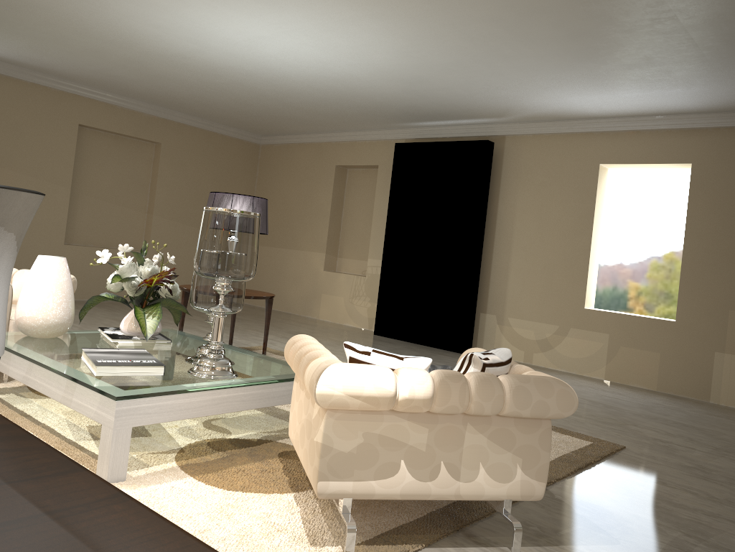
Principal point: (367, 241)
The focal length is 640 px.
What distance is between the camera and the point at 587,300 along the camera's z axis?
588 cm

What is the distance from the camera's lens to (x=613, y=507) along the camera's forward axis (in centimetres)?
250

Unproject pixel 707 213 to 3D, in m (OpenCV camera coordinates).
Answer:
(2.81, -0.23, 5.26)

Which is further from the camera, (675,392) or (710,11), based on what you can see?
(675,392)

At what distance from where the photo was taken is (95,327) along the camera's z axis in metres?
5.40

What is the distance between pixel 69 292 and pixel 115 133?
4842 millimetres

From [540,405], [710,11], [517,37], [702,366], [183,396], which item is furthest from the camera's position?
[702,366]

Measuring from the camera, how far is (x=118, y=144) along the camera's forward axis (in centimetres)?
751

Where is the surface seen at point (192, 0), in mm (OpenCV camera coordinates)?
(-1123, -1550, 4086)

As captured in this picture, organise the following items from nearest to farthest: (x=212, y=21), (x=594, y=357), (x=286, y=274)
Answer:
(x=212, y=21), (x=594, y=357), (x=286, y=274)

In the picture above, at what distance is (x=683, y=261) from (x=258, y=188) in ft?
18.3

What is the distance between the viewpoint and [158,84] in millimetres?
6534

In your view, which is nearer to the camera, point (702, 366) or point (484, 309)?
point (702, 366)

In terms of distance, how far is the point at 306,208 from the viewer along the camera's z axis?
8263 mm

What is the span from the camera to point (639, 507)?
2530mm

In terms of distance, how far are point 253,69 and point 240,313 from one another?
10.4 feet

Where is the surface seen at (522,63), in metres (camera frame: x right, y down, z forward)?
(1.12, -1.28, 4.58)

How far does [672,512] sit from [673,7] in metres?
2.52

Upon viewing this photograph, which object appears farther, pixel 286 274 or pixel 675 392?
pixel 286 274

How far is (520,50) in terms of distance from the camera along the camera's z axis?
432 centimetres

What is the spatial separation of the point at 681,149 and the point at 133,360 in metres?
4.79

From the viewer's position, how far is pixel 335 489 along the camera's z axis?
6.04 feet

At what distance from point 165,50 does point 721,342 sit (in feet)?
16.8
